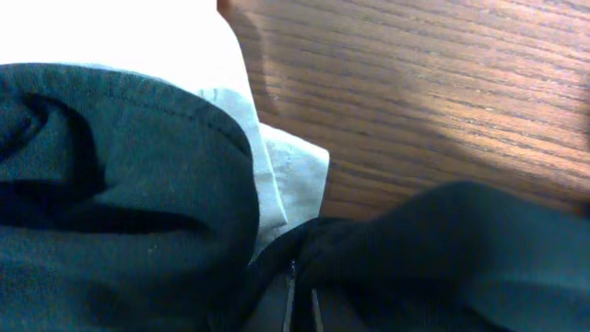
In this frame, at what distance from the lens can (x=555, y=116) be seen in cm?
12.3

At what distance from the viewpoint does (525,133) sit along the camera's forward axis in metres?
0.121

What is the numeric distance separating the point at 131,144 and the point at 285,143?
0.165ft

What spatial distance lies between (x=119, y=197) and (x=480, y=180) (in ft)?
0.401

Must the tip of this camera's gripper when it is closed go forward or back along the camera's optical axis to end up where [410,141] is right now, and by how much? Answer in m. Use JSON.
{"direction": "forward", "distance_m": 0.022}

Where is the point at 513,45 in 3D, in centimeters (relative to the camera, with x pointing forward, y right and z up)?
(12.7, 9.3, 5.2)

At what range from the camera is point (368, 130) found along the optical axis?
0.117 m

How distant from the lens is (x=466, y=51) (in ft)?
0.410

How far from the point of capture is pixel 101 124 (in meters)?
0.069

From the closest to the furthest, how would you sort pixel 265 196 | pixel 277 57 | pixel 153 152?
pixel 153 152 < pixel 265 196 < pixel 277 57

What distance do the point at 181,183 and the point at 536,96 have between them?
0.142 m

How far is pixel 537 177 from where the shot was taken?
0.118 meters

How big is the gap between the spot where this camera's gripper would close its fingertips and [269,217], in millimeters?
19

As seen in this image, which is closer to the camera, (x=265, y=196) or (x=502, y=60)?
(x=265, y=196)

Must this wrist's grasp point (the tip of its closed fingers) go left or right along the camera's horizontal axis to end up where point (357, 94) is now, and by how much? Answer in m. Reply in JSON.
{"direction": "right", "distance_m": 0.025}

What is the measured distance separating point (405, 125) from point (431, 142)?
0.012 meters

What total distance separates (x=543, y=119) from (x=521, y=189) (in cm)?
3.2

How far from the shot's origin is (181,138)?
0.069 m

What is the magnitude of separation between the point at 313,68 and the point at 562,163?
0.108 m

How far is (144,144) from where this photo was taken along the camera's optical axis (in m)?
0.068

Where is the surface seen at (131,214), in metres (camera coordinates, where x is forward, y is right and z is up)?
(0.065, -0.036, -0.011)

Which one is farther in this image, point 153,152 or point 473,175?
point 473,175

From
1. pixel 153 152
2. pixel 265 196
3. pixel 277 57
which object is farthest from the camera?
pixel 277 57

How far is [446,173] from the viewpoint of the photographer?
11.6 cm

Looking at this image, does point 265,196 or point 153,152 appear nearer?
point 153,152

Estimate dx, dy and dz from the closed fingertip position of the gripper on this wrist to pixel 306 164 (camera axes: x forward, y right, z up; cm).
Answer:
(1.1, 0.4, 3.4)

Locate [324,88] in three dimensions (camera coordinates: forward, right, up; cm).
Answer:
(11.8, 1.1, 3.1)
